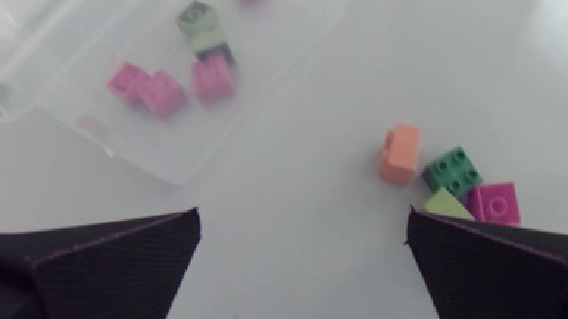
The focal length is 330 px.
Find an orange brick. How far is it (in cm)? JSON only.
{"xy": [402, 137], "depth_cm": 21.6}
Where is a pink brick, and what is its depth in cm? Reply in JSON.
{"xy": [495, 203], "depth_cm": 20.1}
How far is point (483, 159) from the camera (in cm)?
23.3
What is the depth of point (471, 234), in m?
0.068
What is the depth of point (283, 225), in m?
0.227
